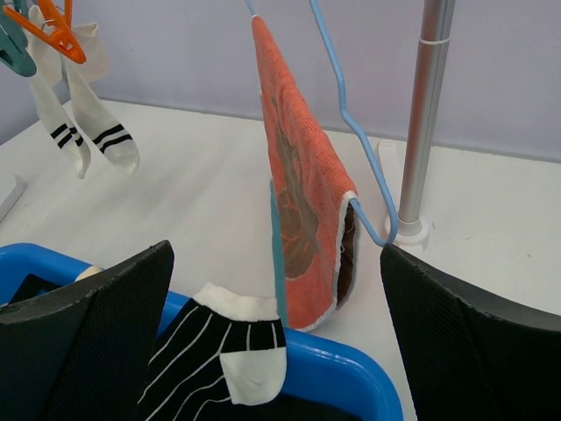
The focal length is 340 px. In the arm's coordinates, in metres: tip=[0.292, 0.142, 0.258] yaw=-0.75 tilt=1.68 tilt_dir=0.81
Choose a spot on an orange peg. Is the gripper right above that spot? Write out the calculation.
Orange peg: at (67, 43)
Spot straight below the gripper: (298, 378)
Gap right in the picture ~ -0.175 m
Gap up in the picture ~ 0.203 m
Picture right, in the arm's axes = (cos(yaw), sin(yaw)) = (cos(-0.75), sin(-0.75)) = (0.732, -0.682)
Picture up, in the arm's axes = (-sin(yaw), cos(yaw)) = (0.682, 0.732)
Move = gap right * picture right + gap up * picture up = -0.175 * (0.732, -0.682) + 0.203 * (0.682, 0.732) = (0.010, 0.268) m
New position = tip + move = (0.292, 0.142) + (0.010, 0.268) = (0.302, 0.410) m
Distance to move = sqrt(0.010**2 + 0.268**2) = 0.268 m
Lined up (within 0.02 m)? 0.268 >= 0.02, so no
